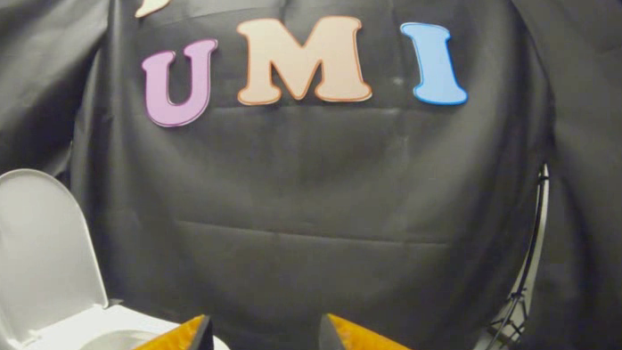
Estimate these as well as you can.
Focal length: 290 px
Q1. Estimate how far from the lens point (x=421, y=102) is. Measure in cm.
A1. about 74.5 centimeters

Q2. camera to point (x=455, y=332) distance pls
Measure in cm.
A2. about 72.2 centimeters

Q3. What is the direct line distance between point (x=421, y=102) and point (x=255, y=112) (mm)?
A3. about 470 millimeters

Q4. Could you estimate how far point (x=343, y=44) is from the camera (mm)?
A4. about 772 millimeters

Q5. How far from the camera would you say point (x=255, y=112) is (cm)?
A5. about 77.3 centimeters

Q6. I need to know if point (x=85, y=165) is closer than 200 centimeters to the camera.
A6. yes

